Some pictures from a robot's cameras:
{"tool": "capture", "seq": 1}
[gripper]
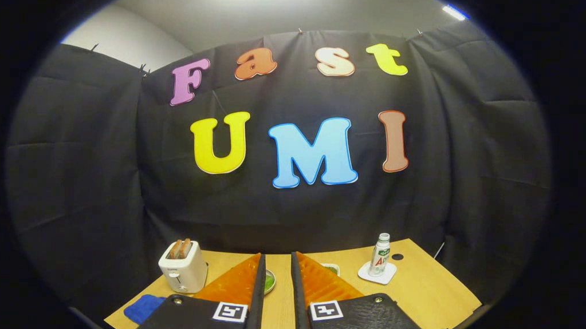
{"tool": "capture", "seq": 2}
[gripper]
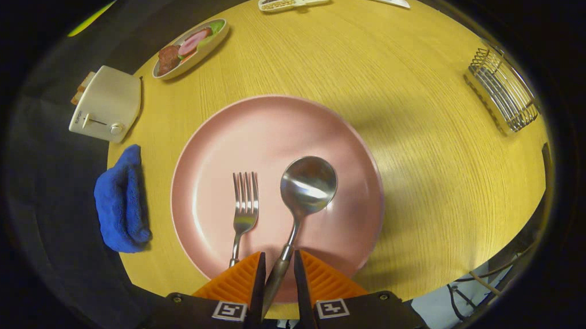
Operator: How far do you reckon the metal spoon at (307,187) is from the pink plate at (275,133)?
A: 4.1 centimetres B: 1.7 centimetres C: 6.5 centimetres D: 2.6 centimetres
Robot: C
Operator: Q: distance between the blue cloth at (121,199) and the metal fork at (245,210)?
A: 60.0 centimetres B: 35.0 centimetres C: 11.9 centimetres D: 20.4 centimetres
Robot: D
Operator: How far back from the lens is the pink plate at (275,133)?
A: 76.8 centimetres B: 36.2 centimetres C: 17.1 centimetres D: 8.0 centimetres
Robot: C
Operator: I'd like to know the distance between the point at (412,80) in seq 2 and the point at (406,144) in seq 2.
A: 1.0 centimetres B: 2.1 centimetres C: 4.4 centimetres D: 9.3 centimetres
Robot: D
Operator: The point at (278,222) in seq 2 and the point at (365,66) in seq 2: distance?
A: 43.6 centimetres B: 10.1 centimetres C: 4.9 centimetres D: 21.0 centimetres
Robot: D
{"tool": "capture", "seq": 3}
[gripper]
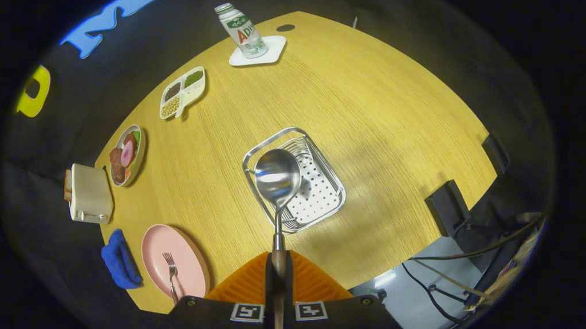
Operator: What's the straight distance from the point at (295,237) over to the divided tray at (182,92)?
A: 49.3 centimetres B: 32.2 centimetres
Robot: A
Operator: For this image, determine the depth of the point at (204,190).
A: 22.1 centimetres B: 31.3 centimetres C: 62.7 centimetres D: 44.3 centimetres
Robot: B
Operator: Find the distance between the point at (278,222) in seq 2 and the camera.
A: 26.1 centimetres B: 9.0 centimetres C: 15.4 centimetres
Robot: C
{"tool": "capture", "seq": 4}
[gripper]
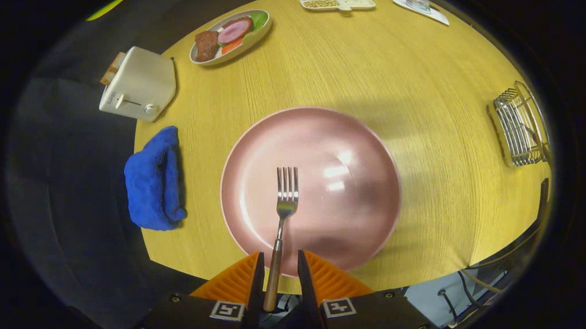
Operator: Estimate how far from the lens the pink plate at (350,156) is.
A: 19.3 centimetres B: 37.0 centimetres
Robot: A
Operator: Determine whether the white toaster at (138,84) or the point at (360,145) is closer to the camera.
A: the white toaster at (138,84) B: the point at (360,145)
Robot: B
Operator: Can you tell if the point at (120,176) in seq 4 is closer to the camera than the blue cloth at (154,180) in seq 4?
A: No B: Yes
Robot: A
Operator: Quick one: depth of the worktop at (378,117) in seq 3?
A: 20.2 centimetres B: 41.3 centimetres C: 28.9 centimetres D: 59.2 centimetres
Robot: C
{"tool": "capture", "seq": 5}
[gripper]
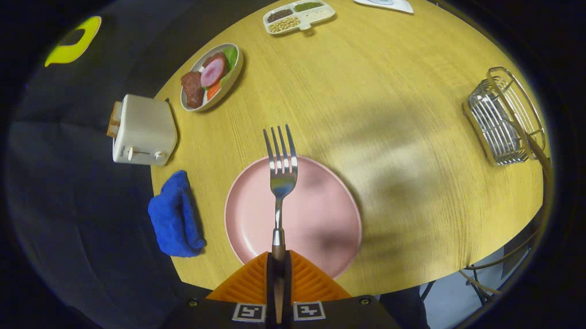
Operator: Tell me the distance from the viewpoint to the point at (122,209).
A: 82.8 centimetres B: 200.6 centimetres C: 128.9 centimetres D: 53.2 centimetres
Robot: D
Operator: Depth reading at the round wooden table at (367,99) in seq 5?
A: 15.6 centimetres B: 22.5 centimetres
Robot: B
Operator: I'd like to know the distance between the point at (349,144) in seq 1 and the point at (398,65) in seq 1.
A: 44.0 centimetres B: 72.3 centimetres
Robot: B
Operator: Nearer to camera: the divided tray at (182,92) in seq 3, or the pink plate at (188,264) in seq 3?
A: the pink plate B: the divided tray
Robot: A
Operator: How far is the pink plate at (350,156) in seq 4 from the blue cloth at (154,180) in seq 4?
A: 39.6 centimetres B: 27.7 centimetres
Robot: B
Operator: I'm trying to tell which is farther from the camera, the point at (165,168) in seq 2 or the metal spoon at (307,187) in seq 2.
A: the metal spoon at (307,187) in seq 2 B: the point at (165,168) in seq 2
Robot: B
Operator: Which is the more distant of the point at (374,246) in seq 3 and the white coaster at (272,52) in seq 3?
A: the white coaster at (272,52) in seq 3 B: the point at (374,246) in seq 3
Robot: A
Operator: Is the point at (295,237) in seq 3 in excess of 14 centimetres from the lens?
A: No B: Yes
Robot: B
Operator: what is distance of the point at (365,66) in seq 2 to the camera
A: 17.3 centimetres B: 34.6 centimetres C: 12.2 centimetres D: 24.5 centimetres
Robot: A
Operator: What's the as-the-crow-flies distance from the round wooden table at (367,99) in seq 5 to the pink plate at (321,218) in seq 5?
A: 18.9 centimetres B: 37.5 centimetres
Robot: A
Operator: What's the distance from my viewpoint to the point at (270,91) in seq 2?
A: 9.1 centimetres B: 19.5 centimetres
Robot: B
